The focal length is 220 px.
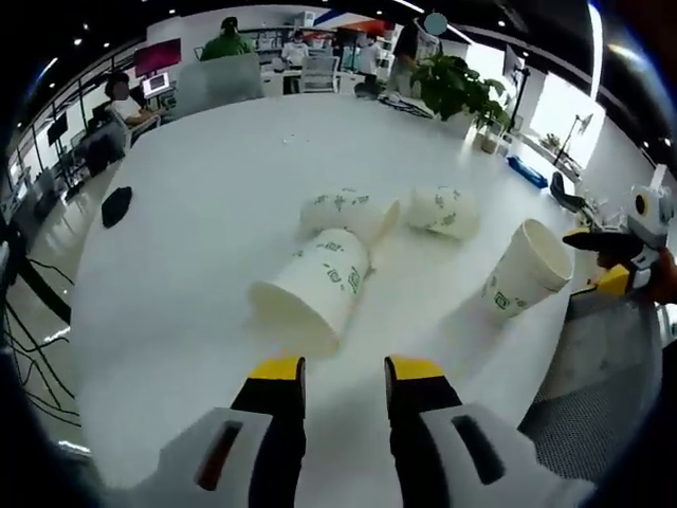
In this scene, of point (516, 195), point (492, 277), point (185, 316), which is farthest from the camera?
point (516, 195)

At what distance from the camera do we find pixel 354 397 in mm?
148

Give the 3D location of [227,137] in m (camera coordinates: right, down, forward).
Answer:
(-0.274, -0.276, 0.423)

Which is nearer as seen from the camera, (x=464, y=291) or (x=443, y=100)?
(x=464, y=291)

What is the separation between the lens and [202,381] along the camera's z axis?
0.442 feet

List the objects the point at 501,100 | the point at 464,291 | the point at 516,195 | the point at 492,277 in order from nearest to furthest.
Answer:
the point at 492,277
the point at 464,291
the point at 516,195
the point at 501,100

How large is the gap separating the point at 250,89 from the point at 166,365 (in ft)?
4.146

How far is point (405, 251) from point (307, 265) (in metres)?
0.147

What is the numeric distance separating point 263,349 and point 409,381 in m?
0.130

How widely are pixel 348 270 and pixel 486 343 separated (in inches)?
6.59

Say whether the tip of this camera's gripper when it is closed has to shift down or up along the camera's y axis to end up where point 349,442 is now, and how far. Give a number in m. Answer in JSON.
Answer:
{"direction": "down", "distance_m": 0.091}

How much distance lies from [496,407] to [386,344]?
137 millimetres

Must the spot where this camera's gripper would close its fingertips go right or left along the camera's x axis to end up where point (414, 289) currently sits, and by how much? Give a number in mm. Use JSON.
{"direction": "right", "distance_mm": 74}

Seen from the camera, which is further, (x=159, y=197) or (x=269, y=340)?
(x=159, y=197)

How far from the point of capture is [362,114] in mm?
612

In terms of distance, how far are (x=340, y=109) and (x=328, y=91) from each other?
2300mm

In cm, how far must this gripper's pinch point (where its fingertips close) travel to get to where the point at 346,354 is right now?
5.6

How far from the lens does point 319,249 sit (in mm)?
157

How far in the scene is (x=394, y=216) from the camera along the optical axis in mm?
217

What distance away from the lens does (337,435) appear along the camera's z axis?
4.99 inches

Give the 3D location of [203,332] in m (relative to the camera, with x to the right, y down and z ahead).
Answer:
(-0.125, 0.070, 0.162)

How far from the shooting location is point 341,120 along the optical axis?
0.549m

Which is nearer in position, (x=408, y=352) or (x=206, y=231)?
(x=408, y=352)

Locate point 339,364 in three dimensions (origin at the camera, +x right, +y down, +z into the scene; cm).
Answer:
(-0.4, 8.9, 16.5)

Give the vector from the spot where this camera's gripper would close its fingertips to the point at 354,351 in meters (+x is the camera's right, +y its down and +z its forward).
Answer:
(0.011, 0.030, 0.049)

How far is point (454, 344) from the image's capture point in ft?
0.600

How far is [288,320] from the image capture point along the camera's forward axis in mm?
140
